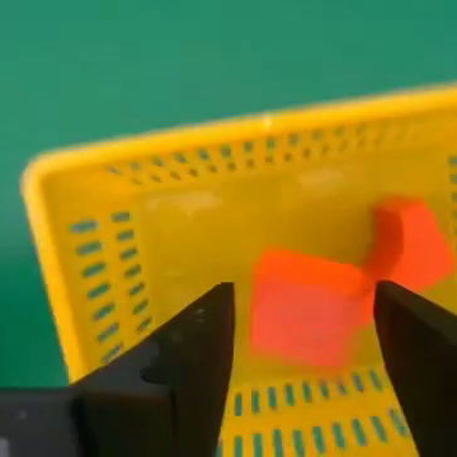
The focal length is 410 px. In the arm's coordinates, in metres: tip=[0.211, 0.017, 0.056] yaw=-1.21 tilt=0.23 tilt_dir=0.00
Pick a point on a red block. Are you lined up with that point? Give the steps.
Red block: at (306, 305)
Going straight down, the gripper lands at: (289, 279)
Offset right in the picture ≈ 0.005 m
Offset up in the picture ≈ -0.008 m
Picture right, in the arm's axes = (cos(yaw), sin(yaw)) = (cos(-1.21), sin(-1.21)) = (0.353, -0.936)
Picture up, in the arm's axes = (-sin(yaw), cos(yaw)) = (0.936, 0.353)
Move = offset right · picture right + offset up · picture up = 0.005 · (0.353, -0.936) + (-0.008) · (0.936, 0.353) = (-0.006, -0.008) m
Target = tip + move = (0.211, 0.017) + (-0.006, -0.008) = (0.205, 0.009) m
Length of the move = √((-0.006)² + (-0.008)²) = 0.010 m
Lined up (within 0.02 m)? 0.010 < 0.02, so yes
